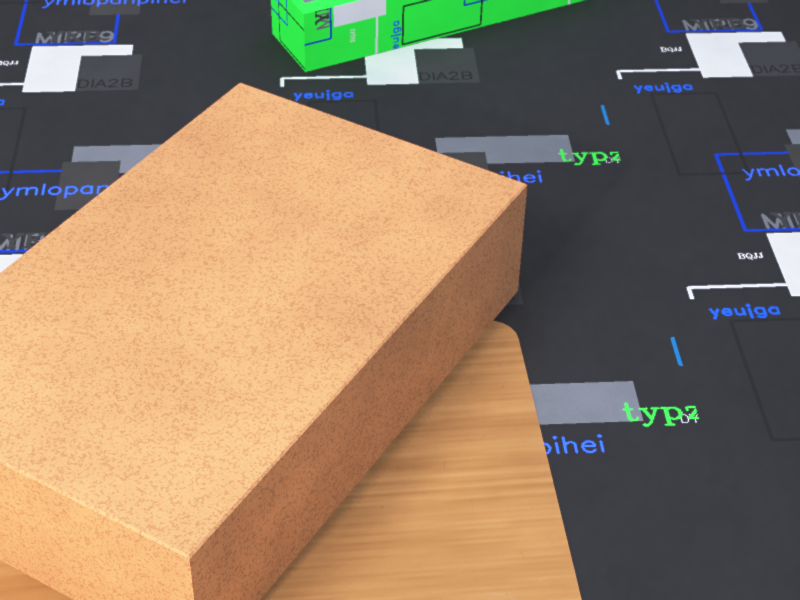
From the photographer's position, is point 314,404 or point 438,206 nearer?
point 314,404

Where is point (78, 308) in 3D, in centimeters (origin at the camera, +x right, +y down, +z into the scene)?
(-11.8, 0.3, 55.1)

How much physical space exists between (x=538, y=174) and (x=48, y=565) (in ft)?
1.032

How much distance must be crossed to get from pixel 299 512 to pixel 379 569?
36 millimetres

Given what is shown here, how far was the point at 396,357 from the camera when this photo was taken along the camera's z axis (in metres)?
0.556

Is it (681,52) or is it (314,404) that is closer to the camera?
(314,404)

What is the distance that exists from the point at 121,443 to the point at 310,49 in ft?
1.089

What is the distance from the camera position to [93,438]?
1.646 feet

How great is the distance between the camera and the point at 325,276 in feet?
1.862

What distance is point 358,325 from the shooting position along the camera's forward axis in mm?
547

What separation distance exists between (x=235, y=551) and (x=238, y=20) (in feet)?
1.340

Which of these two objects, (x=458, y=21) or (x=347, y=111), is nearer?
(x=347, y=111)

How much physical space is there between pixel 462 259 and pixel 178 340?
11.6cm

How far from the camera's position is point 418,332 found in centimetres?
56.6

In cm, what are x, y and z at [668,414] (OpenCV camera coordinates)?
(10.7, 4.6, 59.8)

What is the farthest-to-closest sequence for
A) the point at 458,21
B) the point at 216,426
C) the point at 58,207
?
1. the point at 458,21
2. the point at 58,207
3. the point at 216,426

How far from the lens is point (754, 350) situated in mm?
628

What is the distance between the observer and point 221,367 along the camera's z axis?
0.529 metres

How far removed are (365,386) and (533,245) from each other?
0.166 m

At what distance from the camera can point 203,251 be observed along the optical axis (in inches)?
22.74

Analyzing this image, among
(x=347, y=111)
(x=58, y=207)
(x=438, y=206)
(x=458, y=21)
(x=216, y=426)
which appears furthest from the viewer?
(x=458, y=21)

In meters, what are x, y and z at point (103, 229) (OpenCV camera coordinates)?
(-0.116, -0.028, 0.587)

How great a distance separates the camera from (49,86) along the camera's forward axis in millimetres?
771
